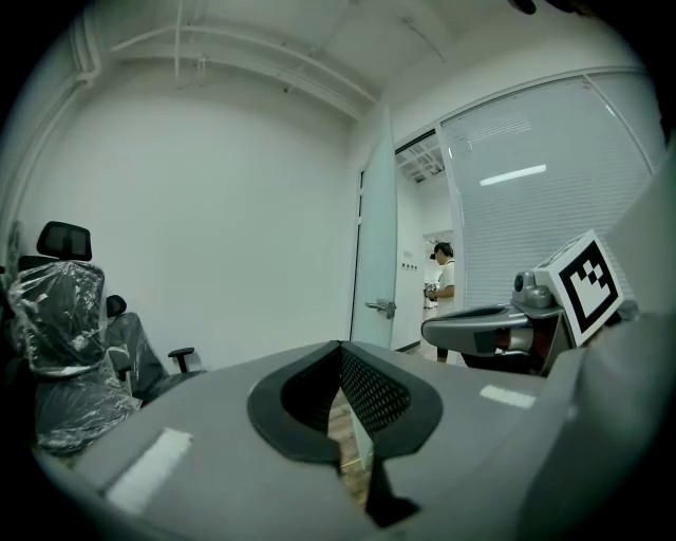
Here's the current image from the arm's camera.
> I'm trying to tell which is farther from the camera, the point at (400, 198) or the point at (355, 204).
The point at (400, 198)
> Find the distance between the point at (357, 332) and the camera.
4.3 ft
> How far into the scene is the point at (321, 208), counting from the camera?
4.7 ft
> Of the point at (374, 127) and the point at (243, 156), which is a longer way from the camera?
The point at (374, 127)
> Estimate how far from the lens the point at (407, 301) is.
7.9 ft
